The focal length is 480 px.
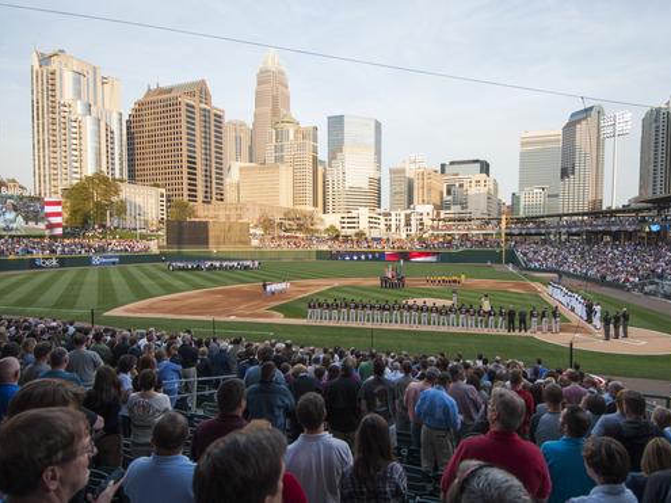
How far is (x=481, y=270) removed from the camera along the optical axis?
5654 cm

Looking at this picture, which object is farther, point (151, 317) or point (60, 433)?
point (151, 317)

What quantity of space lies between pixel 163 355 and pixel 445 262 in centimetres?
6233

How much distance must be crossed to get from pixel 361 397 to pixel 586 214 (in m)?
74.3

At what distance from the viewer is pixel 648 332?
881 inches

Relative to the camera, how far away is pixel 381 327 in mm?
24024

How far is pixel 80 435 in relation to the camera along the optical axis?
2.18 meters

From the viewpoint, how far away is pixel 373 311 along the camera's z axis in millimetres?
25025

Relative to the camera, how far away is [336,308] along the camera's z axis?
25.3 metres

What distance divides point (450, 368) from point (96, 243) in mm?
68948

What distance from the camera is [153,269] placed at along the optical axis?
55.3 meters

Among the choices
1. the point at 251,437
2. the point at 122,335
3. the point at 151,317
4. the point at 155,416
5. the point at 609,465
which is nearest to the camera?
the point at 251,437

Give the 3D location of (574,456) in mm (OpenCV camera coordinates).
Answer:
(2010, 1724, 3943)

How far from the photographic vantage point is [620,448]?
3074mm

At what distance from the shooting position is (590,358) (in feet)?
58.6

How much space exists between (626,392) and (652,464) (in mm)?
1532

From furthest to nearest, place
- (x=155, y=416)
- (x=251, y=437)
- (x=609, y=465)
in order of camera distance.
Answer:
(x=155, y=416), (x=609, y=465), (x=251, y=437)

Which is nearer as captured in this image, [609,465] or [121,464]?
[609,465]

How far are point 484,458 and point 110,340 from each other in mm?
12768

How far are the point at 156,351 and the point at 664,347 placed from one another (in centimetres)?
1971

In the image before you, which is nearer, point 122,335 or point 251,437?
point 251,437

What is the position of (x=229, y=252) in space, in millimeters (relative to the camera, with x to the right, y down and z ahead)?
(-14689, 210, 67777)

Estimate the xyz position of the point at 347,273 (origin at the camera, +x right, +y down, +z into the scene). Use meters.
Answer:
(1.42, 2.43, 53.43)
